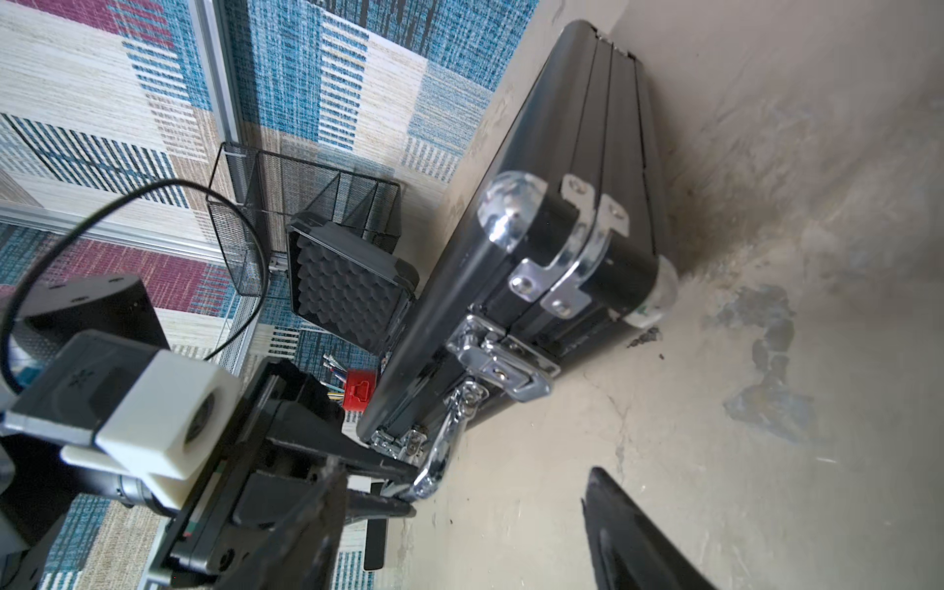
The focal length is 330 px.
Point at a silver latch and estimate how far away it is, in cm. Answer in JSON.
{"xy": [493, 355], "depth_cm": 13.9}
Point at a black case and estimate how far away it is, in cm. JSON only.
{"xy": [555, 273], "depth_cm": 10.4}
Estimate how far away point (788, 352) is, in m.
0.134
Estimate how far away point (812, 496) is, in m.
0.120
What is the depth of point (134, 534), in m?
0.628
